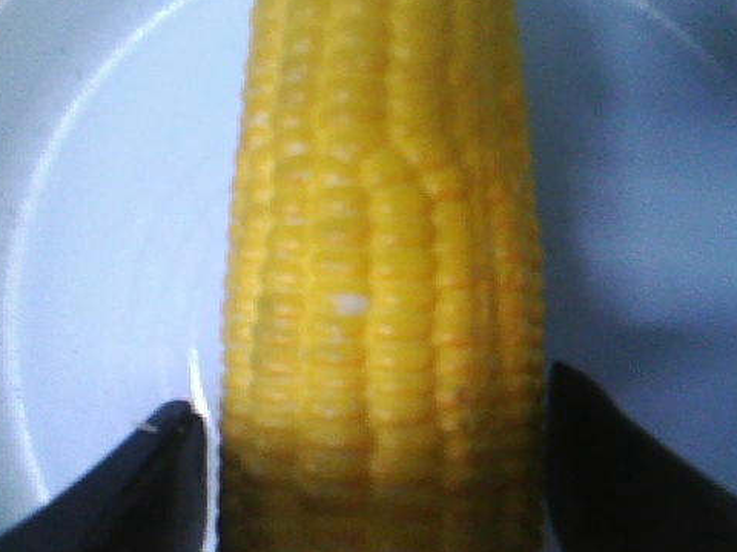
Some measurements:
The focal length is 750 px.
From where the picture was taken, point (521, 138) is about ten centimetres away.
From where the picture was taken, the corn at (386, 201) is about nine centimetres away.
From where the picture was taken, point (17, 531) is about eight centimetres away.
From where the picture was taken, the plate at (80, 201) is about sixteen centimetres away.
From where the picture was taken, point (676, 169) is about thirteen centimetres away.
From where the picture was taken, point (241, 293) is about ten centimetres away.
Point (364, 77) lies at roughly nine centimetres from the camera.
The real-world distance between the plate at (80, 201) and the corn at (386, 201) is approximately nine centimetres.
